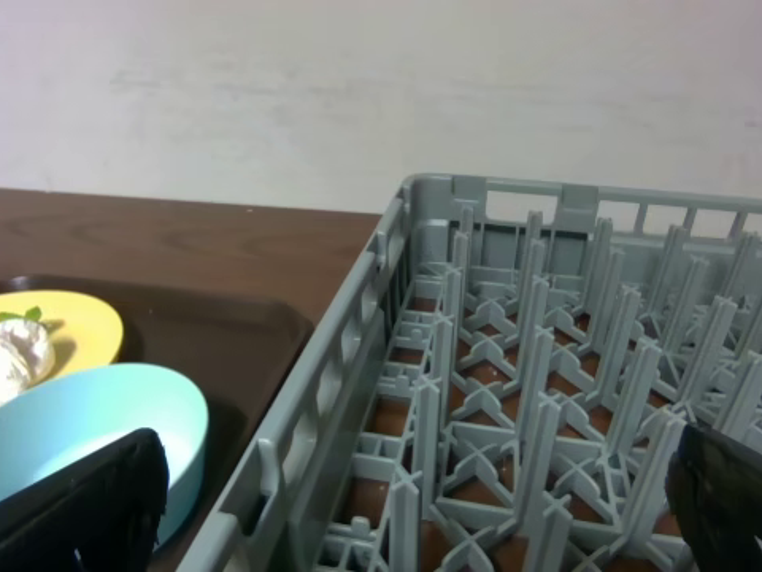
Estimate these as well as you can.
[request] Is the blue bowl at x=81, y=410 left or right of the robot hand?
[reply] Looks like left.
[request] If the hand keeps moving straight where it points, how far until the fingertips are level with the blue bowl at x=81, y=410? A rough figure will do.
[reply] 159 mm from the fingertips.
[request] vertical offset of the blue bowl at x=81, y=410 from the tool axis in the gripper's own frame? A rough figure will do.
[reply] Move 114 mm down.
